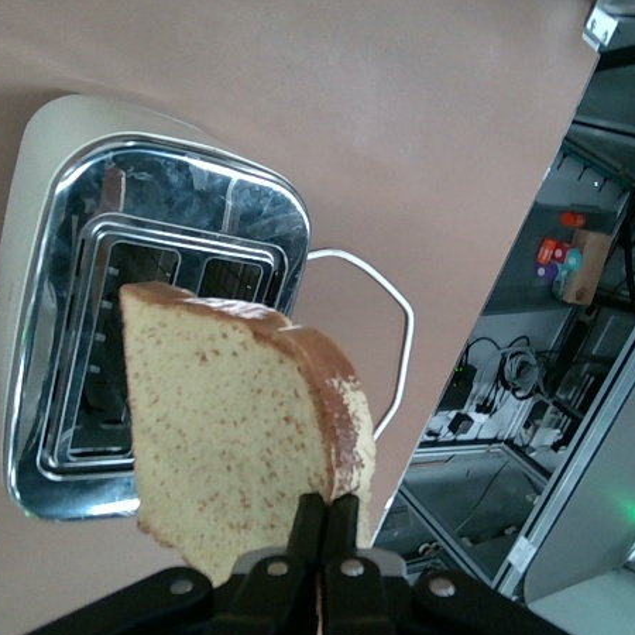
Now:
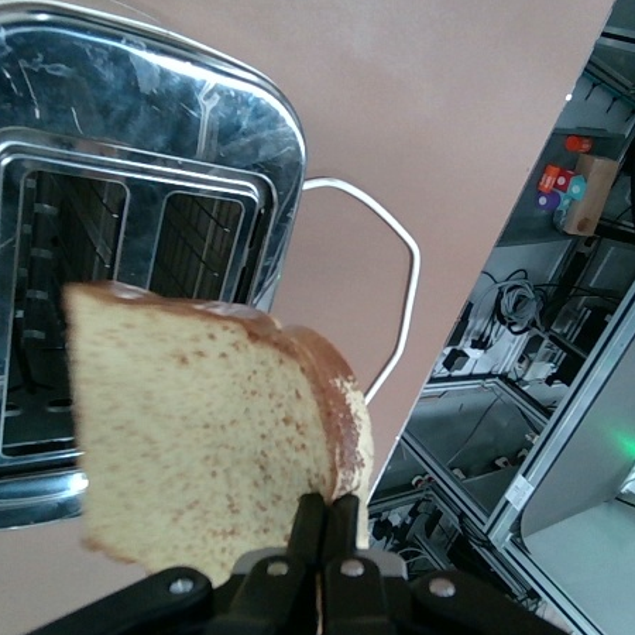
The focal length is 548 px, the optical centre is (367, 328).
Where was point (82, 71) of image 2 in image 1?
[157, 176]
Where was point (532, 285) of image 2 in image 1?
[535, 352]
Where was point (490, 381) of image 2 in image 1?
[496, 446]
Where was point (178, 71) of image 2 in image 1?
[220, 174]
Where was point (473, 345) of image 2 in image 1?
[477, 409]
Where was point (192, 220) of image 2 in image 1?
[221, 280]
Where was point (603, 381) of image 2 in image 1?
[599, 442]
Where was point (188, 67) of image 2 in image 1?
[227, 170]
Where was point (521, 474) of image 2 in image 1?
[523, 536]
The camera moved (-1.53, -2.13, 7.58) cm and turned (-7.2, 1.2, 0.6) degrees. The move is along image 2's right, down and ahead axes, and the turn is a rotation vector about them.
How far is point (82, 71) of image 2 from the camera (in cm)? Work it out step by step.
In image 1: (157, 176)
Lens distortion: small
With the camera's turn undone = (157, 176) rotated by (7.2, -1.2, -0.6) degrees = (132, 99)
Parallax in x = 132 − 82 = 50 px
Pixels from centre = 132 − 367 = -235 px
Depth = (focal length × move right − pixels from centre × move ahead) ÷ parallax = (548 × (-1.53) − (-235) × 7.58) ÷ 50 = (-838.44 − (-1781.3)) ÷ 50 = 942.86 ÷ 50 = 18.9 cm
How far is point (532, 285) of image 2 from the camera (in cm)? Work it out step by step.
In image 1: (535, 352)
Lens distortion: small
With the camera's turn undone = (535, 352) rotated by (7.2, -1.2, -0.6) degrees = (523, 281)
Parallax in x = 523 − 532 = -9 px, too small to triangulate
Depth ≈ 198.0 cm
